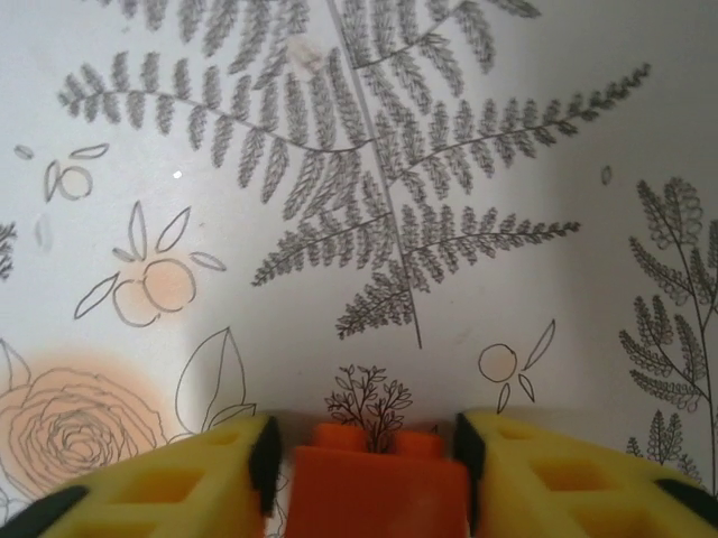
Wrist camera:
the orange lego at [378, 493] distance to camera (meters) = 0.076
point [443, 74] camera range (meters) = 0.074
range to point [681, 122] (meters) = 0.076
point [450, 317] observed depth (meters) = 0.086
depth at point [429, 183] (meters) = 0.079
point [110, 269] depth (meters) = 0.083
range point [429, 183] to point [484, 388] (meters) = 0.043
d(the orange lego at [378, 493], point [450, 317]) (meters) = 0.034
